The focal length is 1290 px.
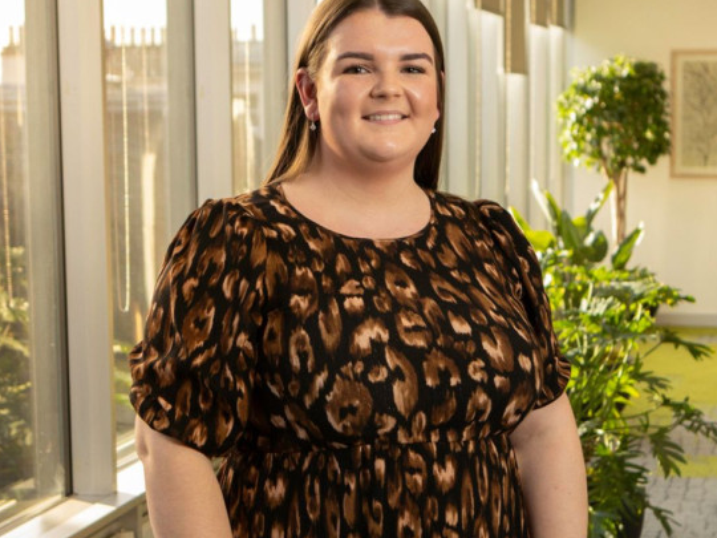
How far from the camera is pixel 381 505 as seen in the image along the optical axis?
4.89 ft

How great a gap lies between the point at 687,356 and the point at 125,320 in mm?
6800

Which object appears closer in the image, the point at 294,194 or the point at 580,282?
the point at 294,194

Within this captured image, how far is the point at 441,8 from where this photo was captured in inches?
282

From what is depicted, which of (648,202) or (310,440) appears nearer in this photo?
(310,440)

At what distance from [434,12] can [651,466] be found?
2713 millimetres

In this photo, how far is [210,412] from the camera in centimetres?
145

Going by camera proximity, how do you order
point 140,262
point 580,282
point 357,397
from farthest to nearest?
1. point 580,282
2. point 140,262
3. point 357,397

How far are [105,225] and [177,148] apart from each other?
2.81 feet

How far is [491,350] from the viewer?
1524mm

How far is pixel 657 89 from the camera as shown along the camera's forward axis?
10219 mm

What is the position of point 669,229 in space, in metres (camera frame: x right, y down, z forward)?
(2.75, -0.35, 11.32)

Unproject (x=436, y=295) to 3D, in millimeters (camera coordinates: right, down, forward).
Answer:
(93, 32, 1538)

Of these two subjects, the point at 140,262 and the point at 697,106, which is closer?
the point at 140,262

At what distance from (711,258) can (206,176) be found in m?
8.05

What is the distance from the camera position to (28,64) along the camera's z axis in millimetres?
3026

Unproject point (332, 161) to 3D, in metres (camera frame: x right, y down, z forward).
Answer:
(-0.03, -0.13, 1.59)

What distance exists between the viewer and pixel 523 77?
31.4 feet

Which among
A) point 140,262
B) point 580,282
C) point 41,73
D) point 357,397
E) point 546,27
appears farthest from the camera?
point 546,27

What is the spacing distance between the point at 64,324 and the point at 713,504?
314 centimetres

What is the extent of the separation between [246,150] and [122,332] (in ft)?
3.55

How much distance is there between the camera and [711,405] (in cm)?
732

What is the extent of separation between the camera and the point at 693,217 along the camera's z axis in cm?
1124
